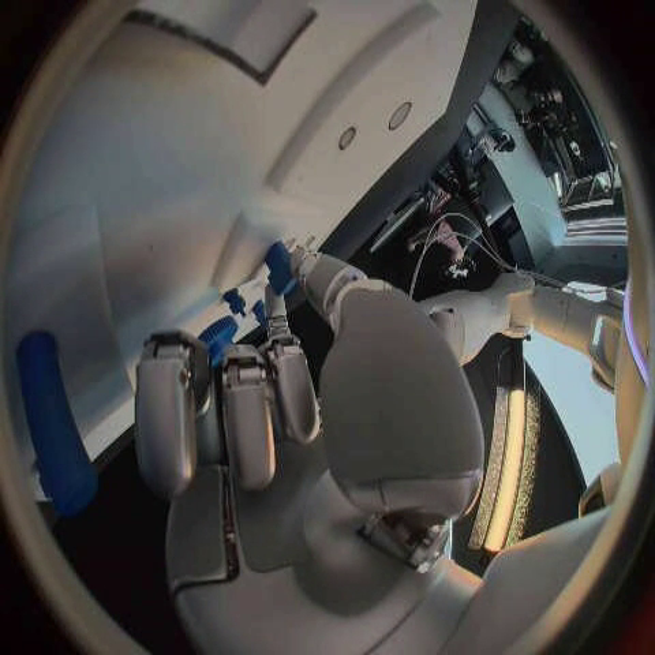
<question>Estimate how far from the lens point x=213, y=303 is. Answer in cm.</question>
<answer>13.1</answer>
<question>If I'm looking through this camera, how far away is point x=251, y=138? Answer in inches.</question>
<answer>2.1</answer>
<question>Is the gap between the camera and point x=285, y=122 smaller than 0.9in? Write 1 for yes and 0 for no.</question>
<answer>0</answer>
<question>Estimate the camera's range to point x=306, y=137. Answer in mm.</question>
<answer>68</answer>
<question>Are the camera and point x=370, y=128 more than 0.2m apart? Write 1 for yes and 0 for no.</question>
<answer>0</answer>
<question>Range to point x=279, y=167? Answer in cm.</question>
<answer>7.6</answer>
